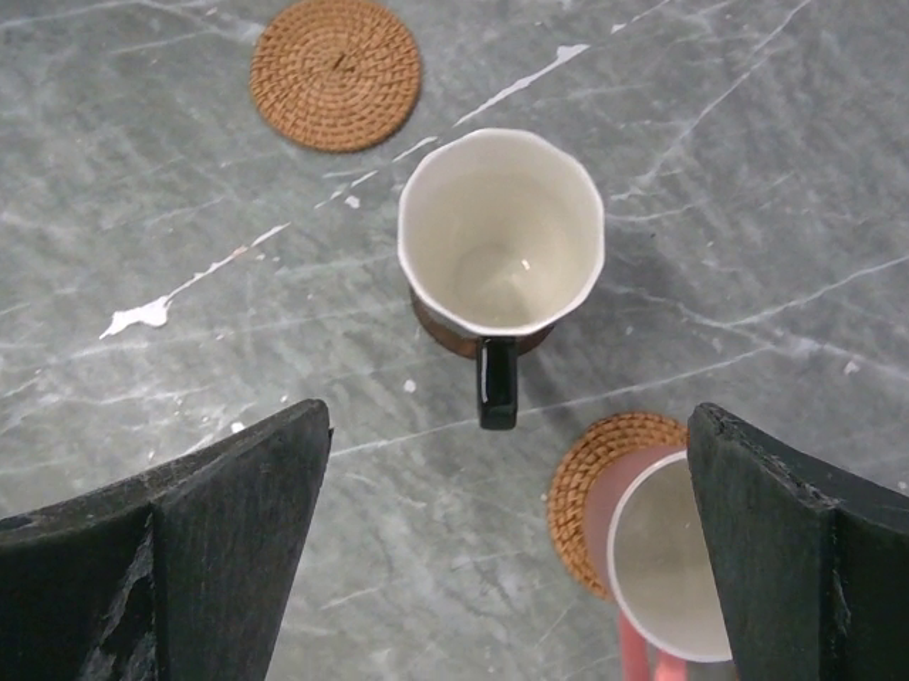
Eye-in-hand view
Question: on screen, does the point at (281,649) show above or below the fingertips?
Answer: below

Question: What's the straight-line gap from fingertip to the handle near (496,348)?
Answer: 99 mm

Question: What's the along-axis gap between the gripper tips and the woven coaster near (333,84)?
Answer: 263 mm

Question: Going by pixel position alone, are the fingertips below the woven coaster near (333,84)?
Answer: yes

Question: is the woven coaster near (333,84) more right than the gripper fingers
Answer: no

